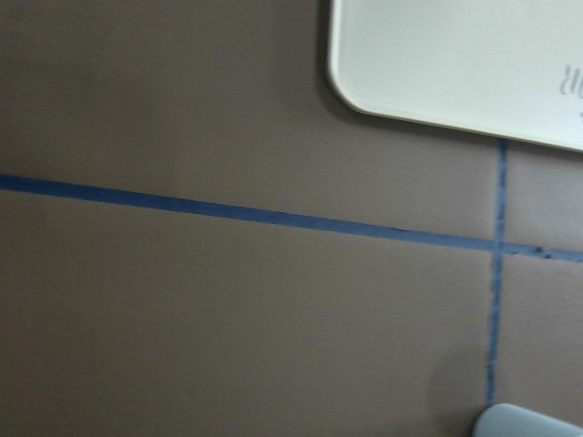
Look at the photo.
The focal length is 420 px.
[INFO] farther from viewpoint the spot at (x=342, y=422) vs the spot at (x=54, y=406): spot at (x=342, y=422)
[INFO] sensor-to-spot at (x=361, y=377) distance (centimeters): 34.4
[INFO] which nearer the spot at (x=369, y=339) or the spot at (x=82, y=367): spot at (x=82, y=367)
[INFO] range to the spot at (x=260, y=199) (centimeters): 32.4
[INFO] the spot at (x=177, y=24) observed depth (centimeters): 30.9
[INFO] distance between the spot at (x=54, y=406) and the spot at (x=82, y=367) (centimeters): 3.1
